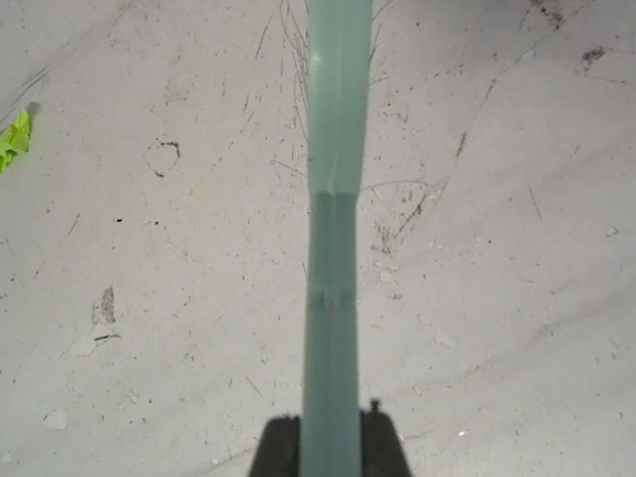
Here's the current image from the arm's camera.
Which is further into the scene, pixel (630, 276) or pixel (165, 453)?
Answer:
pixel (165, 453)
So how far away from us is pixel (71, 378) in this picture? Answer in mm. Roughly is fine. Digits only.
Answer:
362
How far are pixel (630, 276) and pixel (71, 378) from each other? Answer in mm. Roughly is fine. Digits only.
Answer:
298
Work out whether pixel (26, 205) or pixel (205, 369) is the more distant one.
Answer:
pixel (26, 205)
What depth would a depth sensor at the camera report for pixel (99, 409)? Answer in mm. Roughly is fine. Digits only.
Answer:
354
